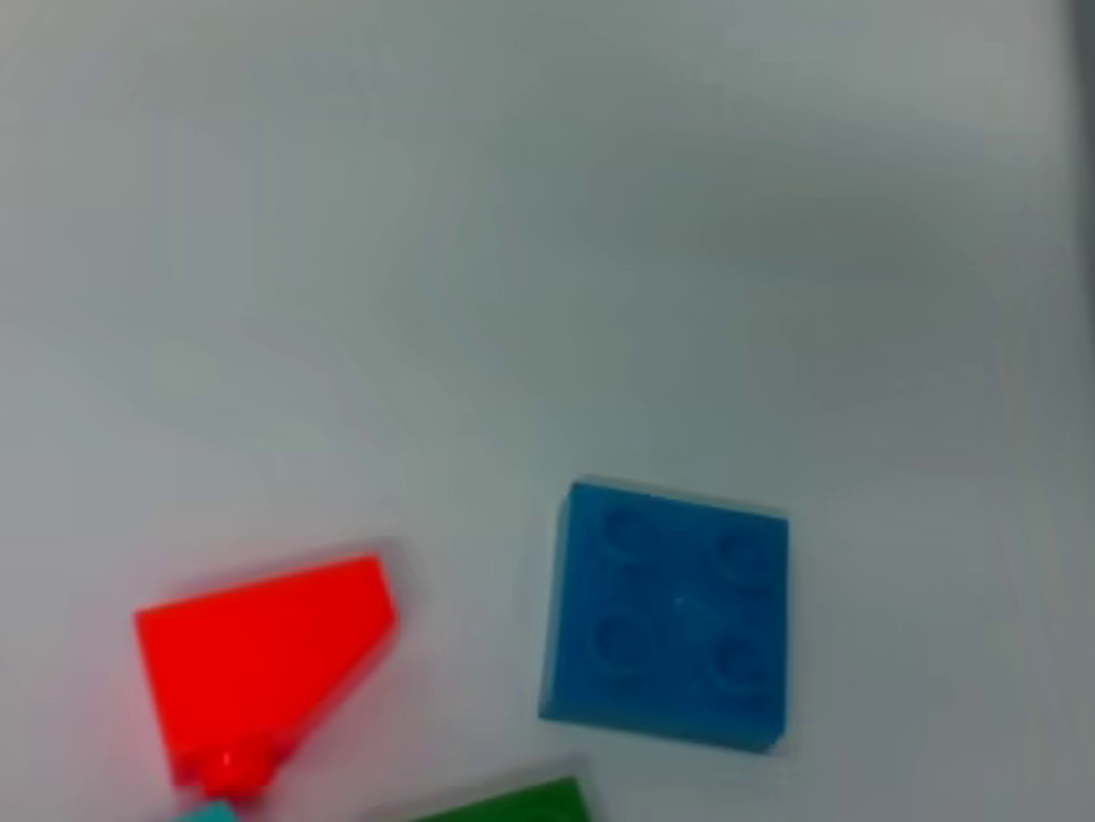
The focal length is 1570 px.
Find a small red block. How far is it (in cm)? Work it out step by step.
Position in the image: (250, 659)
Edges: (156, 712), (365, 660)
Size in pixels = √((365 - 156)² + (712 - 660)²) = 215 px
Physical size ≈ 2.5 cm
Distance = focal length · physical size / size in pixels = 1570 · 2.5 / 215 = 18.3 cm
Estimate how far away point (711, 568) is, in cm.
21.1
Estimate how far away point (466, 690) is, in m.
0.205
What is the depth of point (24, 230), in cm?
22.5
